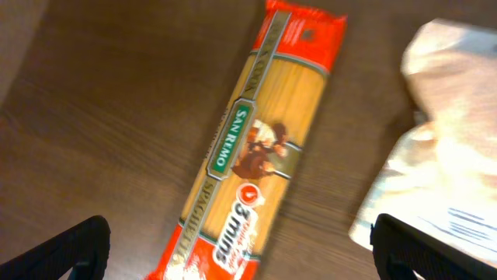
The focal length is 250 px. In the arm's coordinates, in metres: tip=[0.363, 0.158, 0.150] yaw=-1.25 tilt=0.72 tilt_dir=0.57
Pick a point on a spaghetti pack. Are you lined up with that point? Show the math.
Spaghetti pack: at (214, 248)
Going straight down, the gripper lands at: (281, 212)
Offset right in the picture ≈ -0.055 m
Offset up in the picture ≈ -0.030 m
Picture right, in the arm's axes = (cos(yaw), sin(yaw)) = (cos(-1.25), sin(-1.25)) = (0.315, -0.949)
Picture up, in the arm's axes = (-sin(yaw), cos(yaw)) = (0.949, 0.315)
Move = offset right × picture right + offset up × picture up = -0.055 × (0.315, -0.949) + (-0.030) × (0.949, 0.315) = (-0.046, 0.043) m
Target = tip + move = (0.363, 0.158) + (-0.046, 0.043) = (0.317, 0.201) m
Length of the move = √((-0.046)² + 0.043²) = 0.063 m
Lined up (within 0.02 m)? 0.063 ≥ 0.02, so no
